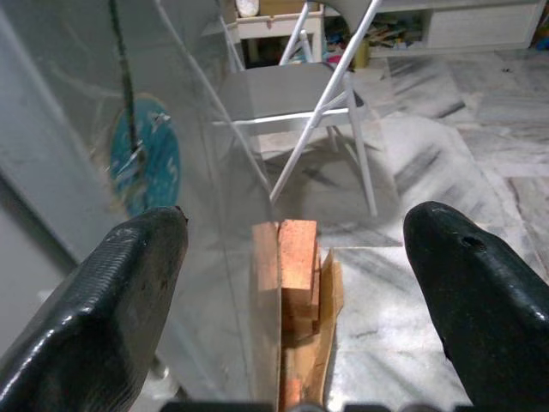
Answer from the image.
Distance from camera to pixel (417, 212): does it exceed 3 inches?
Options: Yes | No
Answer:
Yes
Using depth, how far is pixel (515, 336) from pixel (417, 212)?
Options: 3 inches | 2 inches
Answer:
2 inches
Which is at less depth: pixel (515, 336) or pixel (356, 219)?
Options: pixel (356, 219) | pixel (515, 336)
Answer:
pixel (515, 336)
